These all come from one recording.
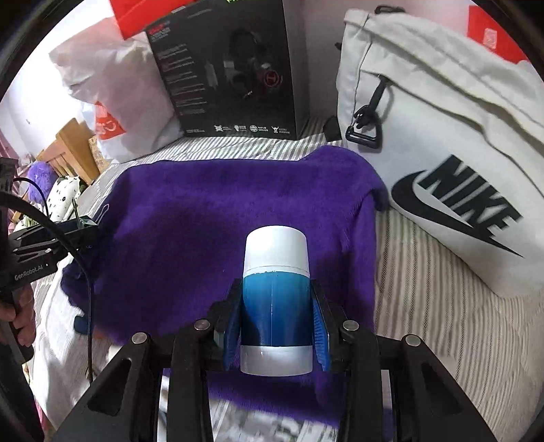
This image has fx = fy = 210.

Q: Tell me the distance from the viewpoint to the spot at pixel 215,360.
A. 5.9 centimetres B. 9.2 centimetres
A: A. 5.9 centimetres
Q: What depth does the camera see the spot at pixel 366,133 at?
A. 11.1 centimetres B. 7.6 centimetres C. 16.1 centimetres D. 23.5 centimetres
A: C. 16.1 centimetres
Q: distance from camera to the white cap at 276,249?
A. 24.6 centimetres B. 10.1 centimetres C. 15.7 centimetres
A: B. 10.1 centimetres
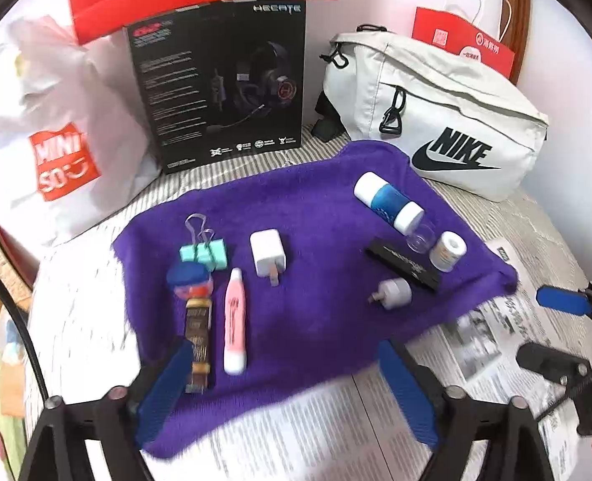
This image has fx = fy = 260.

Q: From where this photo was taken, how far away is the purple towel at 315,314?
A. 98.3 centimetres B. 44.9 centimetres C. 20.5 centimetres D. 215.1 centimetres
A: C. 20.5 centimetres
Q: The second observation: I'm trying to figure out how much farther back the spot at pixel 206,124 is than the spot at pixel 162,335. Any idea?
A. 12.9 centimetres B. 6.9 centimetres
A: A. 12.9 centimetres
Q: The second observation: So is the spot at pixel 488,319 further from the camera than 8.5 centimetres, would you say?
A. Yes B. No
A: A. Yes
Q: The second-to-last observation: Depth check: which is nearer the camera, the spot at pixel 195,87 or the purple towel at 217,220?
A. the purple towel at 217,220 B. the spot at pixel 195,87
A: A. the purple towel at 217,220
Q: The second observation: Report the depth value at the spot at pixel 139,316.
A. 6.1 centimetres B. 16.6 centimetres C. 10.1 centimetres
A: B. 16.6 centimetres
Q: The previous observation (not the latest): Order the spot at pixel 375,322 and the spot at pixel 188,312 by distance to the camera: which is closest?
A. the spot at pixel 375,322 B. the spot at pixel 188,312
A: A. the spot at pixel 375,322
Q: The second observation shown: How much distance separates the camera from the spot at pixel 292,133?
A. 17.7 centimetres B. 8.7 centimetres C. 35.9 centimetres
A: C. 35.9 centimetres
